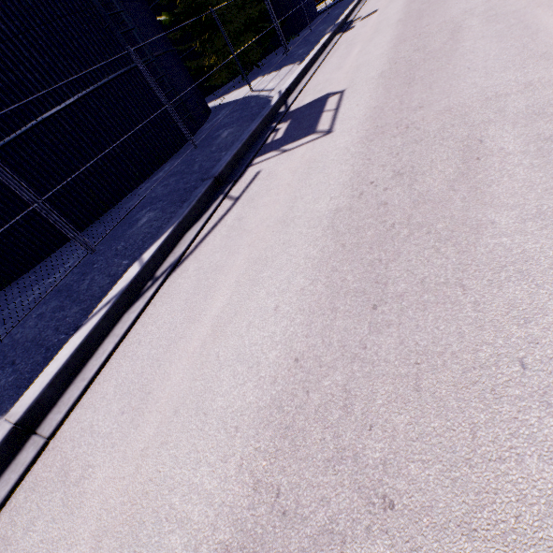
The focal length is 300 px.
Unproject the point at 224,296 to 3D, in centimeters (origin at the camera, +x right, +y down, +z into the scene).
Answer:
(-62, 23, 356)

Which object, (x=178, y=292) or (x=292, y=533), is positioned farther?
(x=178, y=292)

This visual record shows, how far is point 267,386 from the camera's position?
2.38m

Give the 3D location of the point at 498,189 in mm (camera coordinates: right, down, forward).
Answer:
(1956, -768, 2632)

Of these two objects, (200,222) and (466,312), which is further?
(200,222)

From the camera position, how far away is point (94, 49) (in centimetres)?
957

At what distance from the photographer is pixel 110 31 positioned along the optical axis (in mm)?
10078

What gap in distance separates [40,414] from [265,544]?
128 inches

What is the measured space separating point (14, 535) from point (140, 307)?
97.0 inches

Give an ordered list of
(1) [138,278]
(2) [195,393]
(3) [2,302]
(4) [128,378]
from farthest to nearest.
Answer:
(3) [2,302] > (1) [138,278] > (4) [128,378] > (2) [195,393]

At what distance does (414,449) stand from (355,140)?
176 inches

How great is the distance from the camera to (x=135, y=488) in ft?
7.62

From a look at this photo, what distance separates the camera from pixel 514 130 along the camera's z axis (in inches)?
121

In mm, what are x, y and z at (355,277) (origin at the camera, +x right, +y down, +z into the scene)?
(720, 8, 2737)

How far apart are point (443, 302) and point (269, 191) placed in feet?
11.7

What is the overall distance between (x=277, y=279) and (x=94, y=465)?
2409mm

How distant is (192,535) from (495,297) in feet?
8.18

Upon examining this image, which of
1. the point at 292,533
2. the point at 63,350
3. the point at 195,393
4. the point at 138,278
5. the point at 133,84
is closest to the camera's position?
the point at 292,533

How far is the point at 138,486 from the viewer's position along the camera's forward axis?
233cm

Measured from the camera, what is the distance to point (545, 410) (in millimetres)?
1487

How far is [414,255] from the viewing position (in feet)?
8.43

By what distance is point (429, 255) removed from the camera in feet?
8.18
